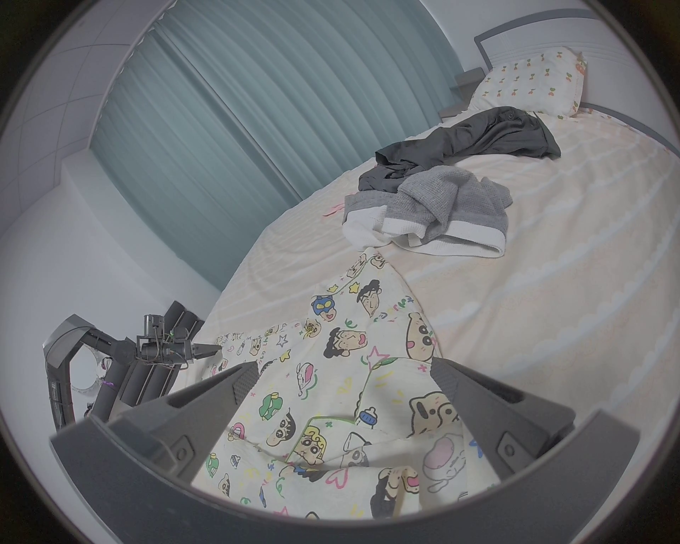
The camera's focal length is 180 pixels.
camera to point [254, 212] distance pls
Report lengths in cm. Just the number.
153.5
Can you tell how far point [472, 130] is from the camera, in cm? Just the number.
31.5
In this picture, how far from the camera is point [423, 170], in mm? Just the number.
299
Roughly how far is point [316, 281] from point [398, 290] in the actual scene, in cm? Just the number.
21.3
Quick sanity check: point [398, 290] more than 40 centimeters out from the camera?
no
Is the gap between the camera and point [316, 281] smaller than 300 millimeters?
no
